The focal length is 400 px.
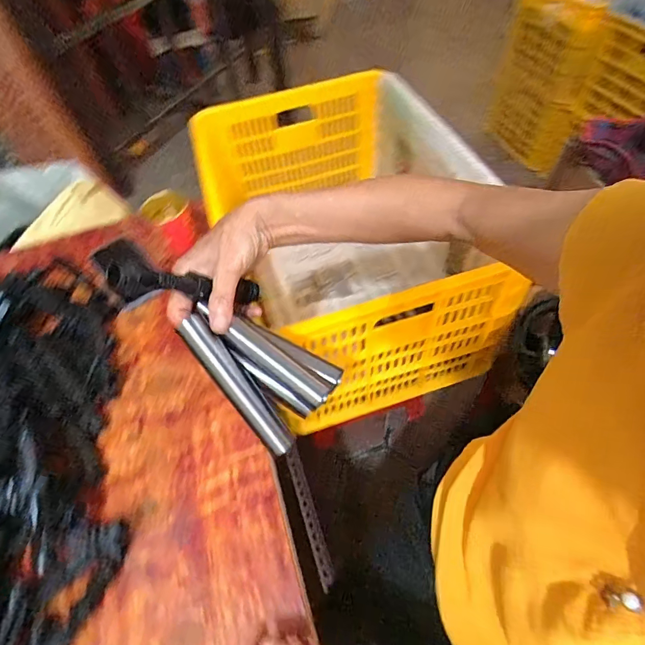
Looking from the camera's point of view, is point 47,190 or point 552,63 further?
point 552,63

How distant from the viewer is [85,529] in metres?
0.420

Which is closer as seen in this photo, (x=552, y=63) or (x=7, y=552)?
(x=7, y=552)

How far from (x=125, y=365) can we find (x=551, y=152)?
6.005 feet

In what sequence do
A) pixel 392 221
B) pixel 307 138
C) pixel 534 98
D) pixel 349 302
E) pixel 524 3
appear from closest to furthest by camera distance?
pixel 392 221 → pixel 349 302 → pixel 307 138 → pixel 524 3 → pixel 534 98

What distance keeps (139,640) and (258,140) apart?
87.0 centimetres

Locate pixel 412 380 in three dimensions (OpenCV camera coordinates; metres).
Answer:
(0.158, 0.102, 0.705)

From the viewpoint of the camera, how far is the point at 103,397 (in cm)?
53.2

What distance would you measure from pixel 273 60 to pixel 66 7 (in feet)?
3.542

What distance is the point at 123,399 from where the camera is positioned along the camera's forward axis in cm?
53.6

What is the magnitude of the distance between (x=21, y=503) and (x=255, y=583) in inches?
9.86

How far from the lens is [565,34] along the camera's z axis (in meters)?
1.383

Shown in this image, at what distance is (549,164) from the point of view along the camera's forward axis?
5.744 feet

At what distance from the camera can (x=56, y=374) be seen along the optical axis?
1.726 ft

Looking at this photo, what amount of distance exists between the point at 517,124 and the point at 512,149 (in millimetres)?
117

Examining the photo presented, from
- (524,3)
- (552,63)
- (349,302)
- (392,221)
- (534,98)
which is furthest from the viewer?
(534,98)

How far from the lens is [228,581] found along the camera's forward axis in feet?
1.345

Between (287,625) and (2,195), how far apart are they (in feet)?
3.385

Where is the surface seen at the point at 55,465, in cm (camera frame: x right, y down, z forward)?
(-31.3, 16.7, 46.8)

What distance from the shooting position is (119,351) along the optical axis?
57.7 centimetres

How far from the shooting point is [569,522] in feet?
0.837

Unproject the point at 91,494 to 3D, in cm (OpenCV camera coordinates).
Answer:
(-26.7, 19.9, 46.2)

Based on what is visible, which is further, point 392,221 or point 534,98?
point 534,98
